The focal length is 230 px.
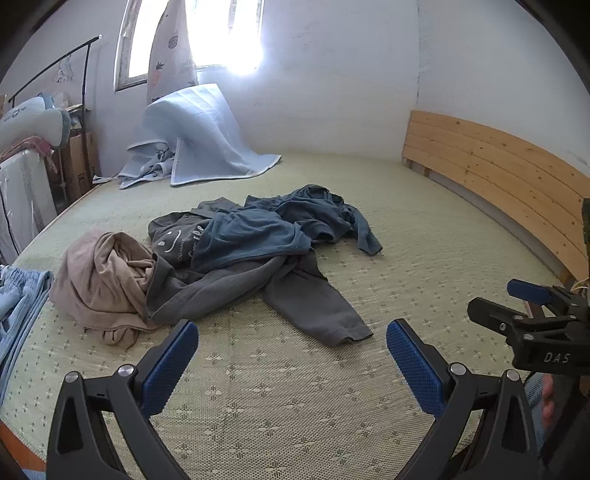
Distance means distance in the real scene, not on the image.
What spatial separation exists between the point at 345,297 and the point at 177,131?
101.0cm

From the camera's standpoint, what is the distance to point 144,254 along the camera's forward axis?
1.045 feet

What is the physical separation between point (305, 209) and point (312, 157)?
2.865ft

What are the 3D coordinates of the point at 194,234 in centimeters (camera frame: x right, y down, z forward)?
(-15.2, -3.4, 33.3)

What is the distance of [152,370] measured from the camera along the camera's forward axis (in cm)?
6.5

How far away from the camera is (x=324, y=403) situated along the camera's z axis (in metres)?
0.200

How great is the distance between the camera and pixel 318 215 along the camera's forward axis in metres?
0.451

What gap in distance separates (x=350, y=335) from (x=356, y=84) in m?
1.509

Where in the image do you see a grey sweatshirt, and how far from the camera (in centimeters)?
[295,296], 31.5 centimeters

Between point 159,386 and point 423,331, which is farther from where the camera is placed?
point 423,331

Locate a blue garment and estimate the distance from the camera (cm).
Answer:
[259,235], 35.7 cm

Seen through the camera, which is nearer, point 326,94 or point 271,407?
point 271,407

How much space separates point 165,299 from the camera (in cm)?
26.9

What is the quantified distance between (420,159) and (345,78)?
0.725 m

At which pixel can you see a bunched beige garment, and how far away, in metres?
[99,281], 0.231 metres

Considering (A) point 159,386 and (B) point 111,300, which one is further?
(B) point 111,300

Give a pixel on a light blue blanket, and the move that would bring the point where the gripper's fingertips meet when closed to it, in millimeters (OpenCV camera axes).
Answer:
[200,140], offset (-386, -525, 690)

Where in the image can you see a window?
(205, 41)

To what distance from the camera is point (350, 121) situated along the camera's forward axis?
1248 mm

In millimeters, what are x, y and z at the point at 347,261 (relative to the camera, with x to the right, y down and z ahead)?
(105, 10, 411)

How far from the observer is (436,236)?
532 mm

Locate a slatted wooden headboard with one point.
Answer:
[497,172]

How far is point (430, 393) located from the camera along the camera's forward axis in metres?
0.060
